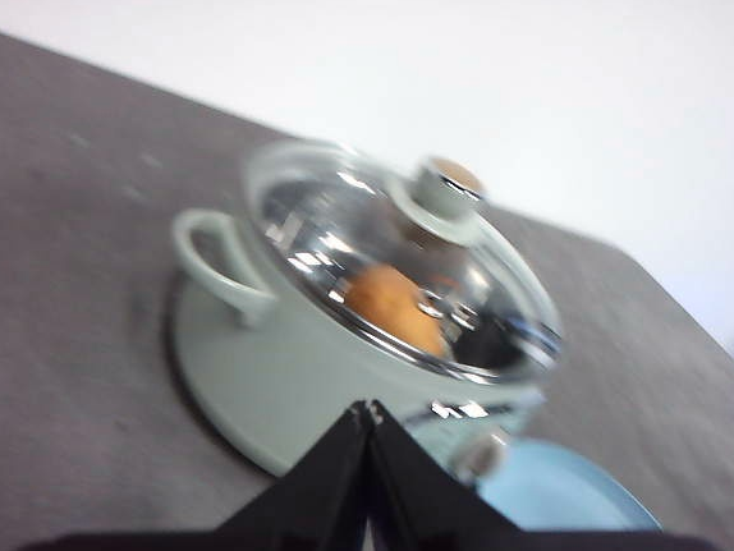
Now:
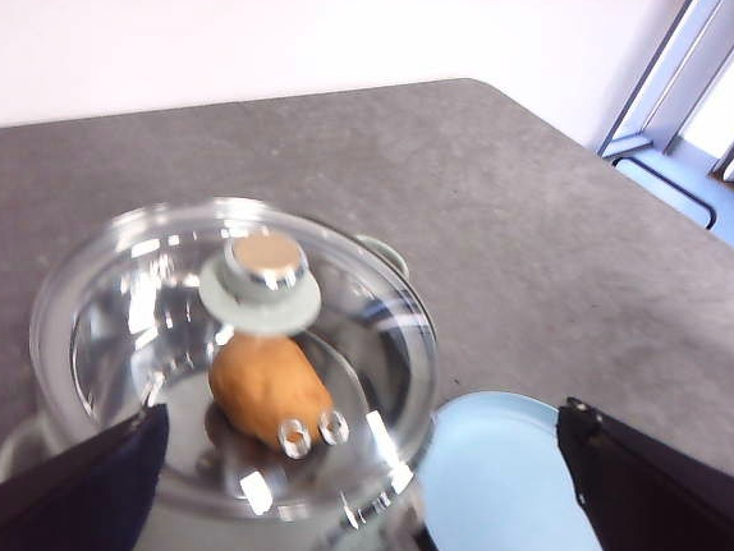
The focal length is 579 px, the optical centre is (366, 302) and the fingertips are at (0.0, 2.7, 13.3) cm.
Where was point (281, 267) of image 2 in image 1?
[463, 183]
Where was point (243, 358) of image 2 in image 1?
[380, 279]
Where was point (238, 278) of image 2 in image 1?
[432, 176]
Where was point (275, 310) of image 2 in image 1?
[442, 221]
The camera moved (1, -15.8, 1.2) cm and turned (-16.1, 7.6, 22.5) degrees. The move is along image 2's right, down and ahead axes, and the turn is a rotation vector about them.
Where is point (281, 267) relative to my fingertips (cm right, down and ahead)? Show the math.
Match in image 1: (463, 183)
Lens distortion: small
Corrected for the turn = (463, 183) rotated by (16.1, -7.6, -22.5) degrees = (301, -13)
Parallax in y = -13 - 267 = -280 px
Pixels from centre = -13 - 302 = -315 px
Depth = (focal length × move down - pixels from centre × move ahead) / parallax = (579 × (-15.8) - (-315) × 1.2) / (-280) = (-9148.2 - (-378)) / (-280) = -8770.2 / (-280) = 31.3 cm
Right of the camera = (x - centre x) × depth / focal length = (281 - 366) × 31.3 / 579 = -4.6 cm
Down from the camera = (y - centre y) × depth / focal length = (267 - 302) × 31.3 / 579 = -1.9 cm
From the fingertips = (right, down, depth) - fingertips = (-4.6, -1.9, 31.3) - (0.0, 2.7, 13.3) = (-4.6, -4.6, 18.0) cm
If I closed now, would that point be between the fingertips? no
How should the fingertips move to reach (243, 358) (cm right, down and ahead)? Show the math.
Match in image 1: (380, 279)
Lens distortion: small
Corrected for the turn = (380, 279) rotated by (16.1, -7.6, -22.5) degrees = (260, 125)
Parallax in y = 125 - 358 = -233 px
Pixels from centre = 125 - 302 = -177 px
Depth = (focal length × move down - pixels from centre × move ahead) / parallax = (579 × (-15.8) - (-177) × 1.2) / (-233) = (-9148.2 - (-212.4)) / (-233) = -8935.8 / (-233) = 38.4 cm
Right of the camera = (x - centre x) × depth / focal length = (243 - 366) × 38.4 / 579 = -8.2 cm
Down from the camera = (y - centre y) × depth / focal length = (358 - 302) × 38.4 / 579 = 3.7 cm
From the fingertips = (right, down, depth) - fingertips = (-8.2, 3.7, 38.4) - (0.0, 2.7, 13.3) = (-8.2, 1.0, 25.1) cm
If I closed now, would that point be between the fingertips? no
